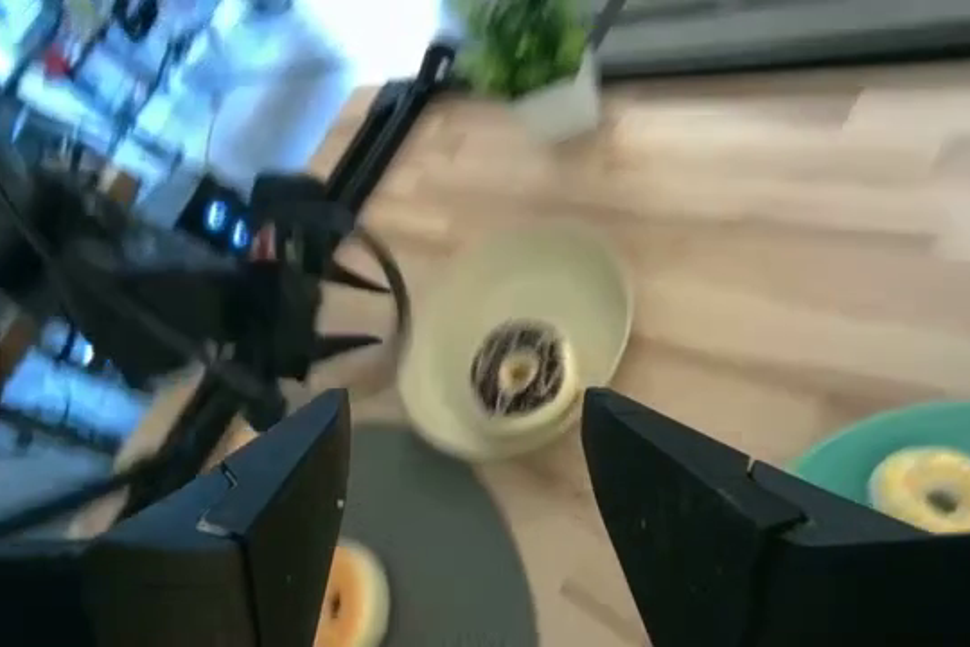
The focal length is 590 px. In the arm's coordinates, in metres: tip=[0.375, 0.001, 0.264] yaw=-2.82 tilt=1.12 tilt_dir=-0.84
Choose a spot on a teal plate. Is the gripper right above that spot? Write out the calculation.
Teal plate: at (958, 425)
Going straight down, the gripper lands at: (794, 609)
Error right in the image ≈ 0.093 m
Error up in the image ≈ 0.066 m
Image right, in the arm's axes = (cos(yaw), sin(yaw)) = (cos(-2.82), sin(-2.82)) = (-0.949, -0.316)
Image up, in the arm's axes = (-sin(yaw), cos(yaw)) = (0.316, -0.949)
Move = error right × image right + error up × image up = 0.093 × (-0.949, -0.316) + 0.066 × (0.316, -0.949) = (-0.067, -0.092) m
New position = tip + move = (0.375, 0.001) + (-0.067, -0.092) = (0.308, -0.091) m
Length of the move = √((-0.067)² + (-0.092)²) = 0.114 m
Lined up (within 0.02 m)? 0.114 ≥ 0.02, so no
